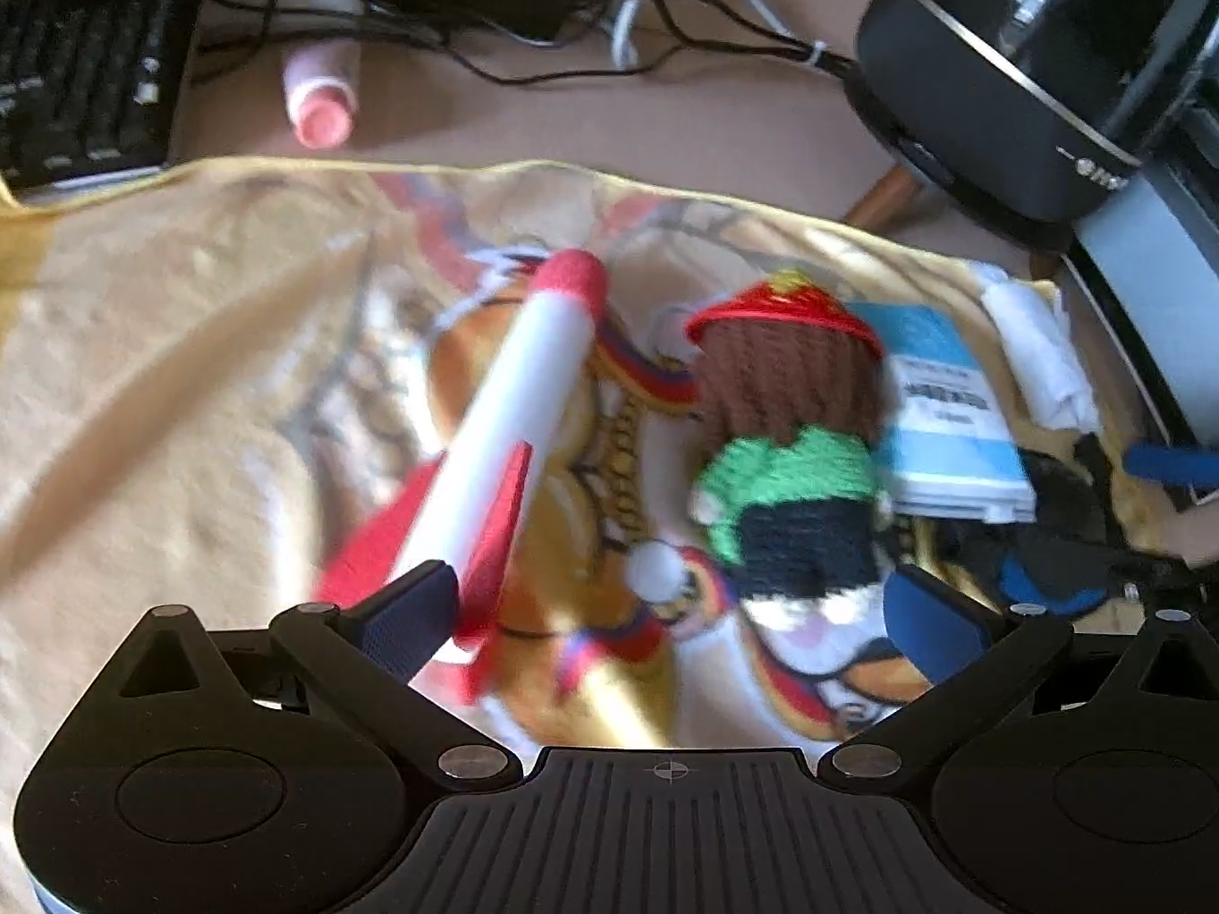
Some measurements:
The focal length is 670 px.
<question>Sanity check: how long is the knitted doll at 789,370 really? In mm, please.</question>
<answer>I'd guess 130 millimeters.</answer>
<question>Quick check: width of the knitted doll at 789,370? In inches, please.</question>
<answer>My estimate is 2 inches.</answer>
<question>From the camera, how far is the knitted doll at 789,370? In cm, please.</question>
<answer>About 22 centimeters from the camera.</answer>
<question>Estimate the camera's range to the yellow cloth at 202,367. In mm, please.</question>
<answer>Close to 196 millimeters.</answer>
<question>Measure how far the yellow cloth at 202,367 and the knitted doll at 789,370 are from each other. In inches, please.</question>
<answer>~8 inches</answer>
